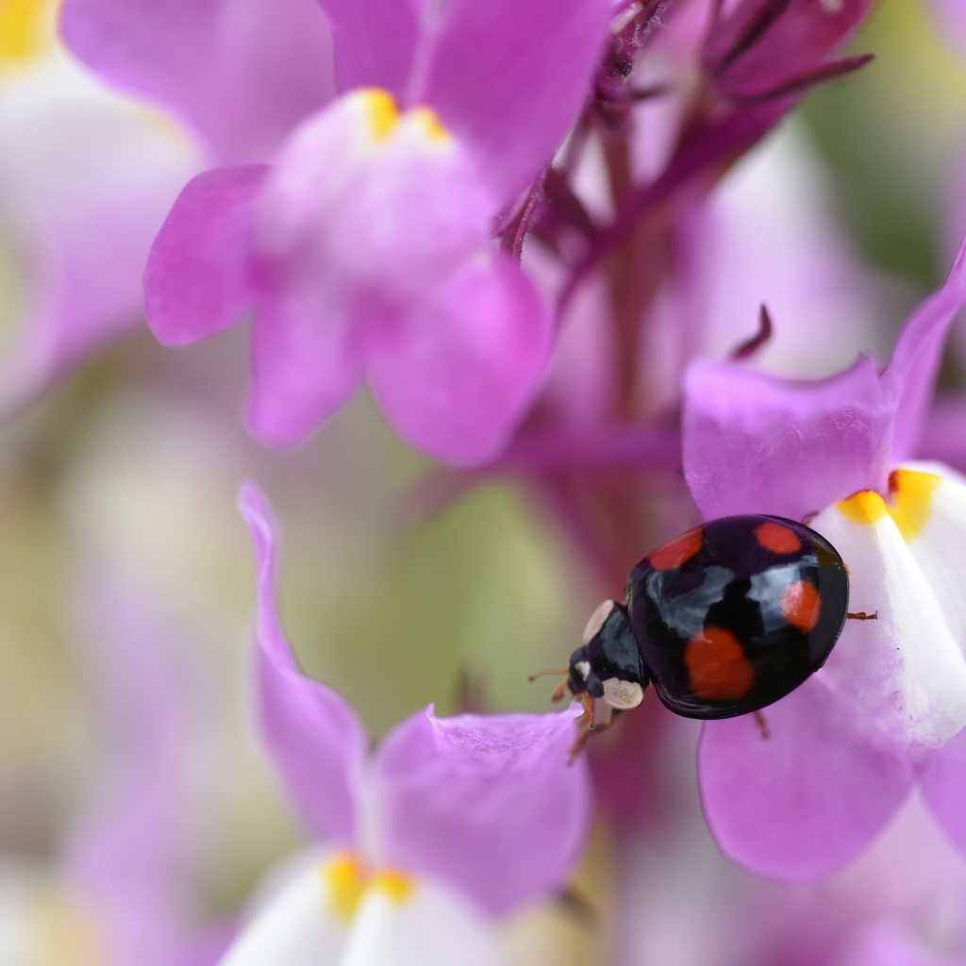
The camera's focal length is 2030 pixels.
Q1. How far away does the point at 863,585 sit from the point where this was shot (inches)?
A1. The point at 863,585 sits about 1.6 inches away.

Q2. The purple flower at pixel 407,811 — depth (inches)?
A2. Looks like 1.8 inches.

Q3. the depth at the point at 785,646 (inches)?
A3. Roughly 1.5 inches.

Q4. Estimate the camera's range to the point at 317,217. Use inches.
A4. It's 1.6 inches away.

